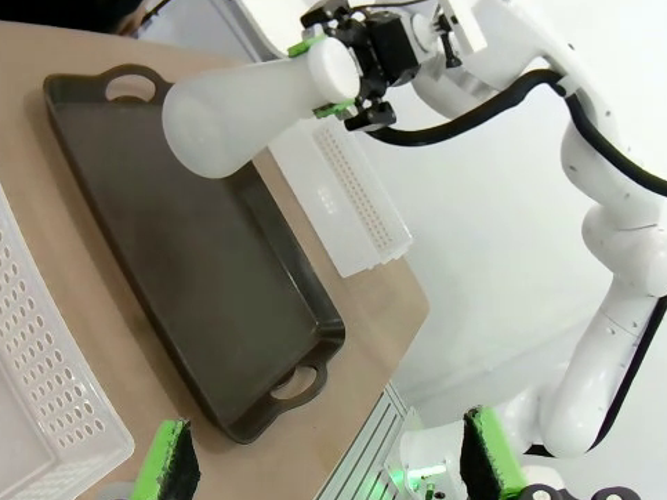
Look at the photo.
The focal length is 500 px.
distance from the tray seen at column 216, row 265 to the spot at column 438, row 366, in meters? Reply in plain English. distance from the tray seen at column 216, row 265 to the spot at column 438, row 366 is roughly 1.477 metres
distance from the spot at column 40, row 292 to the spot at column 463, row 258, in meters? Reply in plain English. distance from the spot at column 40, row 292 to the spot at column 463, row 258 is roughly 1.569 metres
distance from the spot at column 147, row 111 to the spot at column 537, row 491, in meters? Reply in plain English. distance from the spot at column 147, row 111 to the spot at column 537, row 491 is roughly 0.565 metres
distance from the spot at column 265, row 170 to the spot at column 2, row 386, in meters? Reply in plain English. distance from the spot at column 265, row 170 to the spot at column 2, row 386 is roughly 0.516 metres
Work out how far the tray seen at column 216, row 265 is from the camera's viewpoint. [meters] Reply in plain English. The tray seen at column 216, row 265 appears at a camera distance of 0.523 metres.
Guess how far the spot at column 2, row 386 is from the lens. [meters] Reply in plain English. Judging by eye, the spot at column 2, row 386 is 0.270 metres from the camera.
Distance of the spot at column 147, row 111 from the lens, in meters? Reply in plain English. The camera's distance to the spot at column 147, row 111 comes out to 0.545 metres.
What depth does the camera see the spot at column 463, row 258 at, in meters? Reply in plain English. Measured from the camera, the spot at column 463, row 258 is 1.697 metres away.
